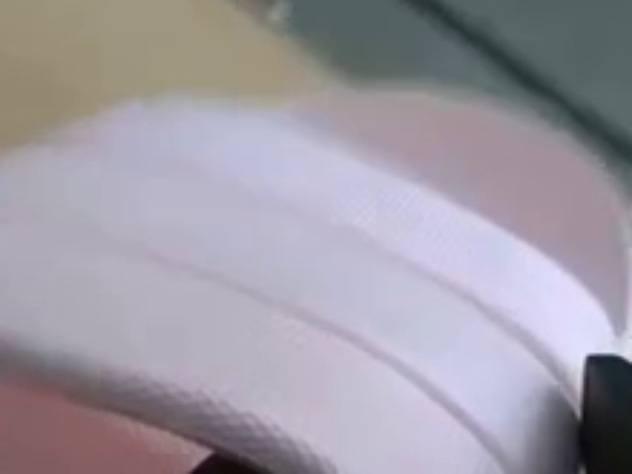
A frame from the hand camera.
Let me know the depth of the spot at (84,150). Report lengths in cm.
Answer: 10.4 centimeters
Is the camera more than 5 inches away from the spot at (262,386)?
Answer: nope
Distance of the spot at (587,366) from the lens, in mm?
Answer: 101 millimeters
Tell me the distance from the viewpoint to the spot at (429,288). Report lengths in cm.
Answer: 9.9 centimeters
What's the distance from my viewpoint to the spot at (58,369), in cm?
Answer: 8.1 centimeters
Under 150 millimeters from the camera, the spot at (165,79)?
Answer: nope
